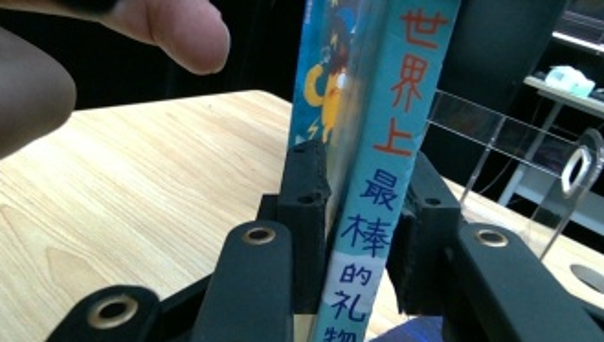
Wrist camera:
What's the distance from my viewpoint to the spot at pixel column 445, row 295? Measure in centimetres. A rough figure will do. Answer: about 8 cm
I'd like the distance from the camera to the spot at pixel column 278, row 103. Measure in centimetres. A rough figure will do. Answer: about 67 cm
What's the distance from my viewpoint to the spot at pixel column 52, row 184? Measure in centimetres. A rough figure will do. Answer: about 33 cm
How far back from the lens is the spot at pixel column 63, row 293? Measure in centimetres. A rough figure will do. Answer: about 24 cm
